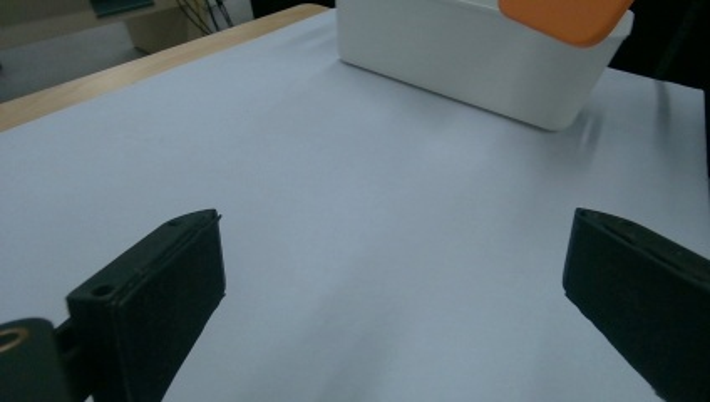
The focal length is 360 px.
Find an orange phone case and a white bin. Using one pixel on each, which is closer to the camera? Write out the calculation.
Orange phone case: pixel (578, 20), depth ≈ 19.7 cm
White bin: pixel (444, 46), depth ≈ 34.7 cm
Compare the depths: 19.7 < 34.7
Closer: orange phone case
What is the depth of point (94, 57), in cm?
172.7
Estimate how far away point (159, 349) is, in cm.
6.7
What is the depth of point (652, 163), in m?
0.319
